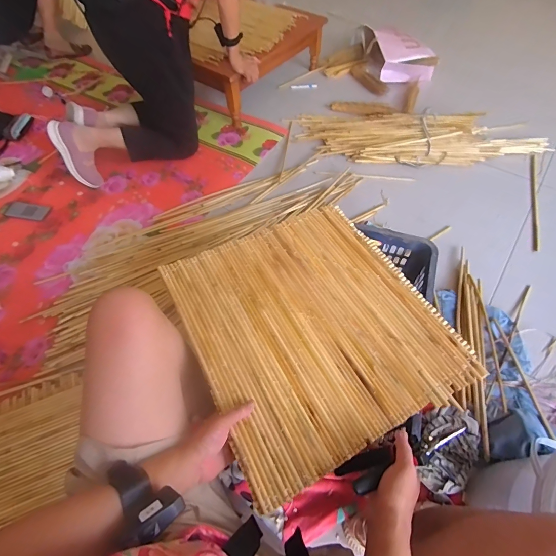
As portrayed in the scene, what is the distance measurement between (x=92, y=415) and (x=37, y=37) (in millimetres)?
2355

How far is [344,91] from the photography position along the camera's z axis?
165.8 cm

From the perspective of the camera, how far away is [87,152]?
1213 millimetres

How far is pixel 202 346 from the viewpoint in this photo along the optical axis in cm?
56.8

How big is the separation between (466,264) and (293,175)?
71.1cm

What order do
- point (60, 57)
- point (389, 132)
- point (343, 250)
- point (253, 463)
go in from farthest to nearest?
point (60, 57), point (389, 132), point (343, 250), point (253, 463)

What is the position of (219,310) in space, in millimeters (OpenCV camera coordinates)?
(-113, 61, 619)

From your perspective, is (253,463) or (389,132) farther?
(389,132)

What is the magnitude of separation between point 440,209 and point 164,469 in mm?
1223

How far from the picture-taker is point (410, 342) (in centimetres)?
59.3

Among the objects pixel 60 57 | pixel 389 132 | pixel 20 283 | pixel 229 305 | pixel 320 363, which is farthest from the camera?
pixel 60 57

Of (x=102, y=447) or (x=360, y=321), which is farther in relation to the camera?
(x=360, y=321)

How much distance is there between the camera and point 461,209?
4.010ft

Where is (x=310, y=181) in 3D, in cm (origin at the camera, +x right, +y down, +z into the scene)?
(12.9, -39.0, 130.5)

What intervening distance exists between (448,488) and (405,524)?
1.378 ft

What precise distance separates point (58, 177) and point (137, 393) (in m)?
1.258

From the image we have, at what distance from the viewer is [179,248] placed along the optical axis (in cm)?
109.8

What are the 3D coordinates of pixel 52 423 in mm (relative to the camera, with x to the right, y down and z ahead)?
(-563, 362, 808)

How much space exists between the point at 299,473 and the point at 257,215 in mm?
894

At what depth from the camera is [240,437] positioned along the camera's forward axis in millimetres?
491

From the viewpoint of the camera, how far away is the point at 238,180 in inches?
51.42

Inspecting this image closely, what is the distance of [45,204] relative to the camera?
125.9cm

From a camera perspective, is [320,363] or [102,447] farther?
[320,363]
